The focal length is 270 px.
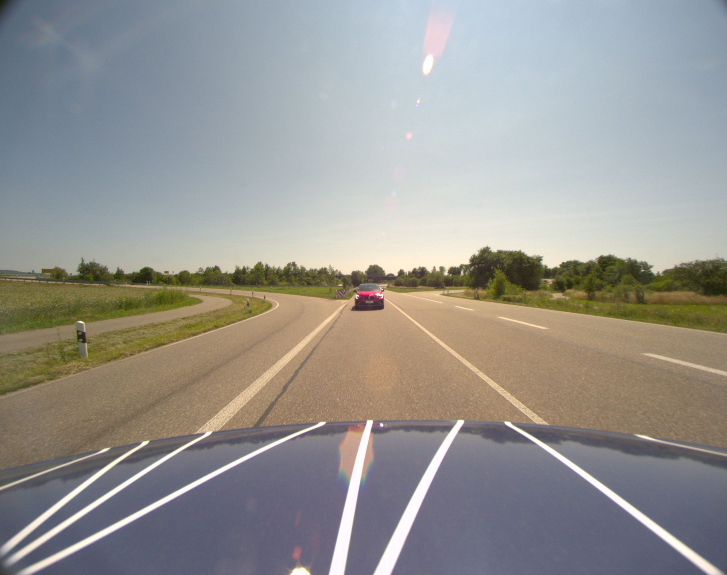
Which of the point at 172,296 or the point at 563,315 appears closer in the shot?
the point at 563,315

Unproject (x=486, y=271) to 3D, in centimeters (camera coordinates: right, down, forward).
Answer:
(2189, -276, 4724)

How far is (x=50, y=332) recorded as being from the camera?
1065 centimetres

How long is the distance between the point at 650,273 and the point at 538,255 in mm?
47444

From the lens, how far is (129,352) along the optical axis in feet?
25.8

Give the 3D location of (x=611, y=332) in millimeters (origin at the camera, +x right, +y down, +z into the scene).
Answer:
(7426, 1355, 7834)

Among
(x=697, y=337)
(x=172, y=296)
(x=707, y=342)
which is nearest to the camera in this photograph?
(x=707, y=342)

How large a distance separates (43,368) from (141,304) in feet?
42.8

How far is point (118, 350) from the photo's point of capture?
344 inches

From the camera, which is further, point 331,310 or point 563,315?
point 331,310

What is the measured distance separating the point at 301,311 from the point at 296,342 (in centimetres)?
971

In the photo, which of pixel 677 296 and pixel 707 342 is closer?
pixel 707 342

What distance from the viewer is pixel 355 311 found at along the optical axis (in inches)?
653

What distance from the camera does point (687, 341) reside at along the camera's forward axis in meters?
6.55

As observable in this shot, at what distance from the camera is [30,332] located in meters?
10.5

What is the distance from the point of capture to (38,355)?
24.0ft

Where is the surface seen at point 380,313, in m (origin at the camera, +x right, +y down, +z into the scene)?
(0.93, 1.42, 14.58)

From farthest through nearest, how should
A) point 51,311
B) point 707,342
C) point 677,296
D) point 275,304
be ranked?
point 677,296, point 275,304, point 51,311, point 707,342

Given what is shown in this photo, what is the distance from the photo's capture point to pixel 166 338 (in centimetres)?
1038

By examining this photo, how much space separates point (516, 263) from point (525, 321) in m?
38.2

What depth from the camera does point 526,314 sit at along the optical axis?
41.8 ft

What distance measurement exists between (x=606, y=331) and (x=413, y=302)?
1387 centimetres

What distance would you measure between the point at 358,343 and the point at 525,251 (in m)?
45.9
